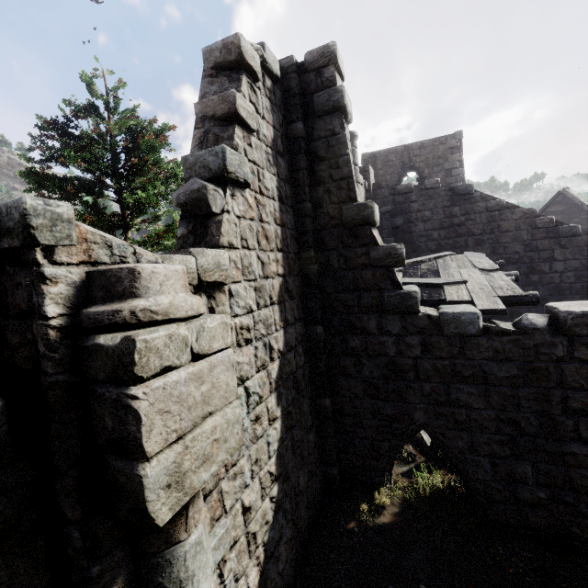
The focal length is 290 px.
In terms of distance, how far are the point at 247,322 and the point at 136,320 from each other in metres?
2.43

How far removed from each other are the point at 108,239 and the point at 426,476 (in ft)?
26.8

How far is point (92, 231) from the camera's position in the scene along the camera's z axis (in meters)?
2.07

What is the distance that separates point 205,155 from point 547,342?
629cm

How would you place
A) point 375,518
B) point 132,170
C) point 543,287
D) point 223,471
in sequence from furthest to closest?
point 543,287, point 132,170, point 375,518, point 223,471

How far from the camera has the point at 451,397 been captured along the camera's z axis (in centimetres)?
577

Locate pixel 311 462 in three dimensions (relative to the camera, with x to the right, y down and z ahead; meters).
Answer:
(0.38, 3.56, 6.21)

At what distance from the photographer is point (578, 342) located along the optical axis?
193 inches

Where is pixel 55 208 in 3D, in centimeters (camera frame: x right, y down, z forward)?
(-151, -54, 186)

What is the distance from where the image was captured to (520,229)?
12523 millimetres

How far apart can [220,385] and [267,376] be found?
2415 mm

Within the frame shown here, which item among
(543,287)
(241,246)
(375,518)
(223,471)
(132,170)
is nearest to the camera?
(223,471)

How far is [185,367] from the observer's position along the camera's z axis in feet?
6.94

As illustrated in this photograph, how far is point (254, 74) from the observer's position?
489cm

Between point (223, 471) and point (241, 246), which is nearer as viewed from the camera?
point (223, 471)

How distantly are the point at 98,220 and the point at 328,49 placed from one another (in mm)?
7904

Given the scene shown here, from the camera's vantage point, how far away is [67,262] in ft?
6.28

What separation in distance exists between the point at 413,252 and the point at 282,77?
10383mm

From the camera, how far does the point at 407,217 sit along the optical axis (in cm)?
1421

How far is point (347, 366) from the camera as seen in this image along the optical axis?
6555 mm

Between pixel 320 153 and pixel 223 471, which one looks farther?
pixel 320 153

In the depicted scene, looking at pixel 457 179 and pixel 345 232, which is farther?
pixel 457 179

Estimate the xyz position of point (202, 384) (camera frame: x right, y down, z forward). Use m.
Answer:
(-0.69, 0.69, 2.23)
